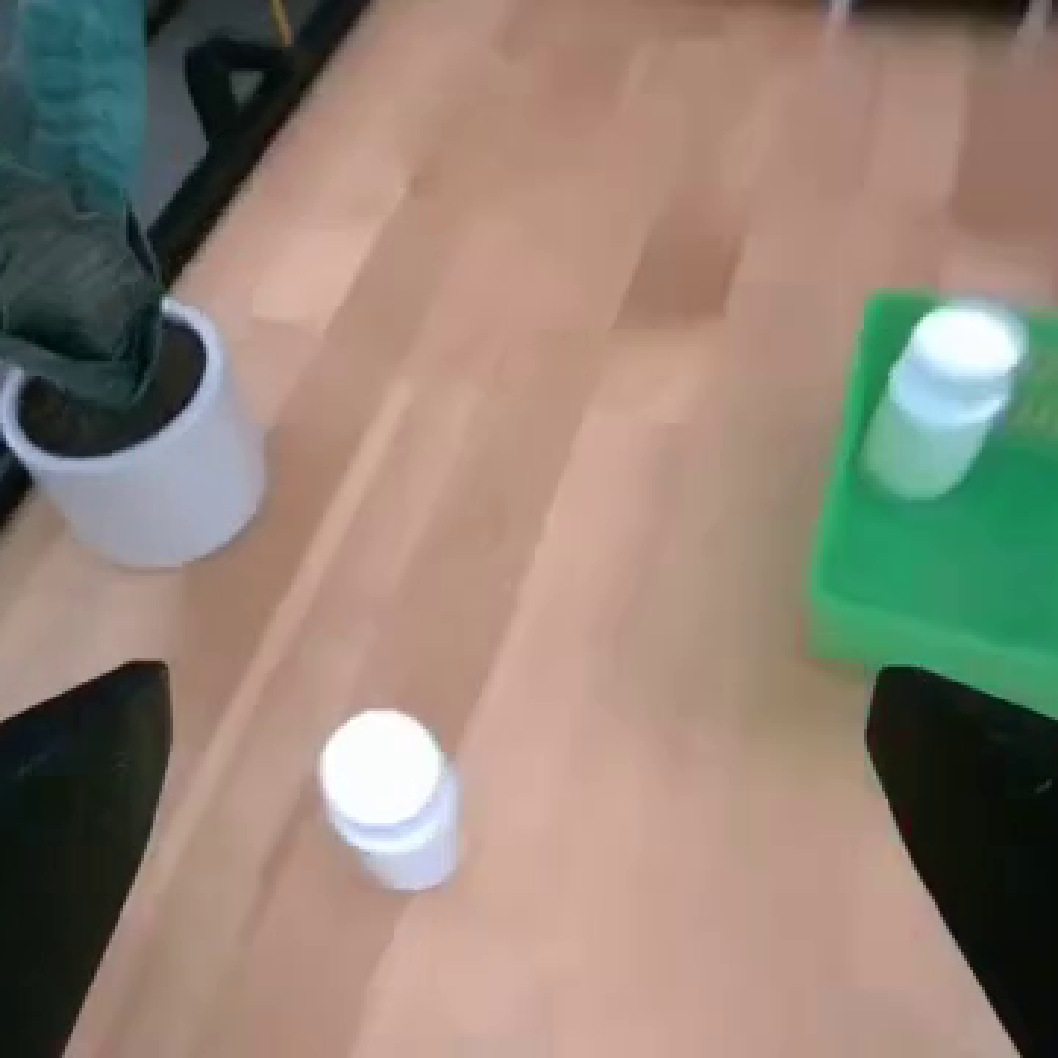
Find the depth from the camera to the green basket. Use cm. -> 35.9 centimeters
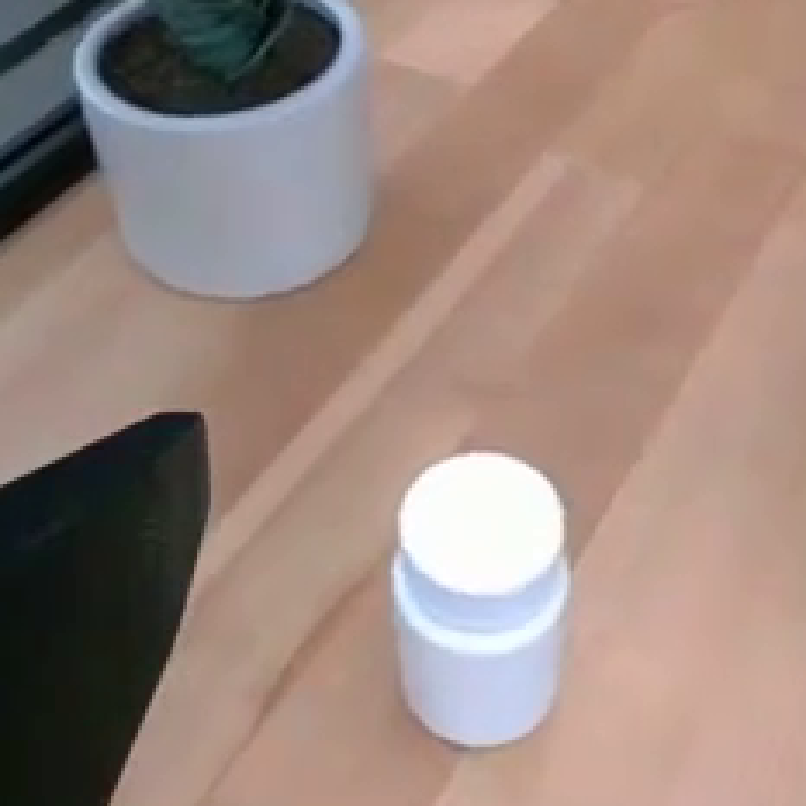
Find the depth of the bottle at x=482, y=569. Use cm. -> 23.6 centimeters
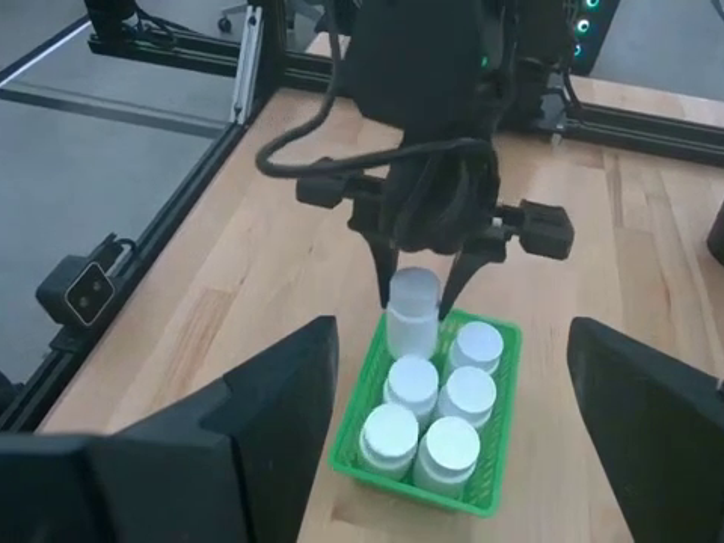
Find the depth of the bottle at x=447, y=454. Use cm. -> 31.4 centimeters
